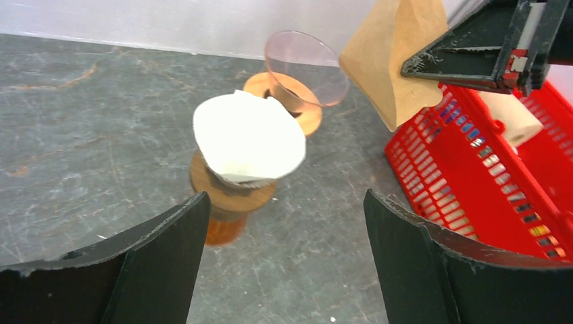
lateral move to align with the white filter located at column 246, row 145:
left by 37mm
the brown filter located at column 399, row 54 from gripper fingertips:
188mm
